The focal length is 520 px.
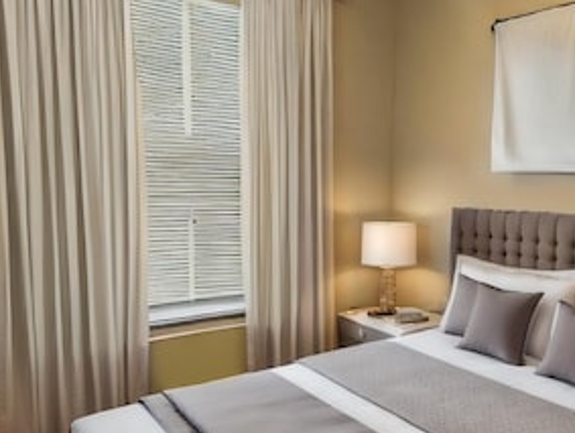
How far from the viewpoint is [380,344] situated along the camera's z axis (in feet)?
8.83

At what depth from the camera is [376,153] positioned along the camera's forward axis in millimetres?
3877

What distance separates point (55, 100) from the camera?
9.38 feet

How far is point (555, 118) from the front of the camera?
8.66 ft

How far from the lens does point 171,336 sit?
3.27m

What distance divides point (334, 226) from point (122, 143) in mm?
1440

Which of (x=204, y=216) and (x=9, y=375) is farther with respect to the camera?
(x=204, y=216)

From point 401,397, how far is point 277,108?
199 centimetres

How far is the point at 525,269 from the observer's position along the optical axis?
2.77 m

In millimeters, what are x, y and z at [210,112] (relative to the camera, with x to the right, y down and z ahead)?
(-408, -619, 3356)

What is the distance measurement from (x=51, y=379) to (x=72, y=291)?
45 centimetres

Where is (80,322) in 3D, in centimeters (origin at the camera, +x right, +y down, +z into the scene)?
(-98, 53, 296)

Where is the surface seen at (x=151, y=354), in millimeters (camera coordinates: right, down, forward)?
(-709, 782, 3216)

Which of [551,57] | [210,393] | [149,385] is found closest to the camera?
[210,393]

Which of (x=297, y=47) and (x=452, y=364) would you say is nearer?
(x=452, y=364)

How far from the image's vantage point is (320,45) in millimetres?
3495

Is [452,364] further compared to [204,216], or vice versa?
[204,216]

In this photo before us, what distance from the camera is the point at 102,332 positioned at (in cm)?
301

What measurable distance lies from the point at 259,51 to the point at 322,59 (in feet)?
1.43

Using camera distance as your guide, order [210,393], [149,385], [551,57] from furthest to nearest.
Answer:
1. [149,385]
2. [551,57]
3. [210,393]

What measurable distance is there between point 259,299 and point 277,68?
4.75ft

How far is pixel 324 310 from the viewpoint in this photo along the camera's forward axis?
3.63 metres

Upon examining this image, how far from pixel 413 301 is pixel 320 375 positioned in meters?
1.57
